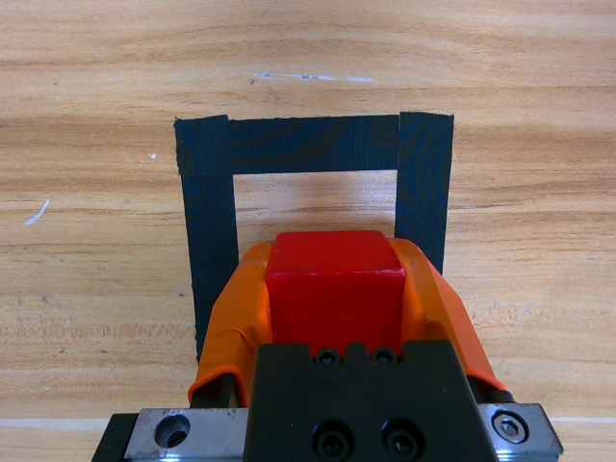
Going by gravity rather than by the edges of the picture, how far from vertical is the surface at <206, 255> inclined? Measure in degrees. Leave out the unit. 90
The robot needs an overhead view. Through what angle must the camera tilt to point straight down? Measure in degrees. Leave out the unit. 13
